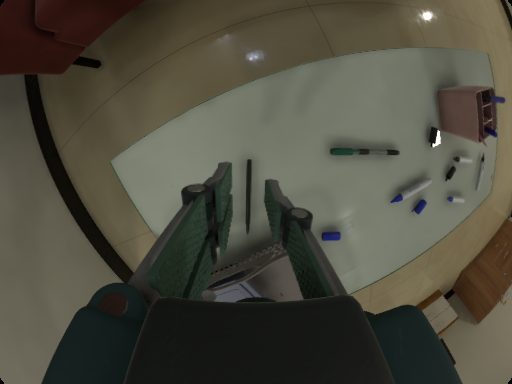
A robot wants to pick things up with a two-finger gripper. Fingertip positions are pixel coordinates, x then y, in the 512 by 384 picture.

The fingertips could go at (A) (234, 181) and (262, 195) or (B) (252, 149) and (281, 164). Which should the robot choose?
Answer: A

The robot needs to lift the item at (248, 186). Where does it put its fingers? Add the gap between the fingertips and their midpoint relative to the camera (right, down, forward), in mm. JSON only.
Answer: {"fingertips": [[239, 197], [257, 197]], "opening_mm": 29, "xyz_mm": [-12, 9, 295]}

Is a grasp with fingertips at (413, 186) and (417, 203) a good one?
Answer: No

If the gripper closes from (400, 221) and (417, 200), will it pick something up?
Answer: No

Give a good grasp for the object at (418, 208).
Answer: [[409, 215], [424, 194]]

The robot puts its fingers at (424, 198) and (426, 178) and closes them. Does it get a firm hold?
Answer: No

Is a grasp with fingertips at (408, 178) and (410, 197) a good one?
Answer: Yes

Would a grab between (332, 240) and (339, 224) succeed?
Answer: Yes

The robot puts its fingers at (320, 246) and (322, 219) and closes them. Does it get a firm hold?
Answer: Yes

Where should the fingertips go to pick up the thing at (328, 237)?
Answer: [[315, 231], [343, 233]]

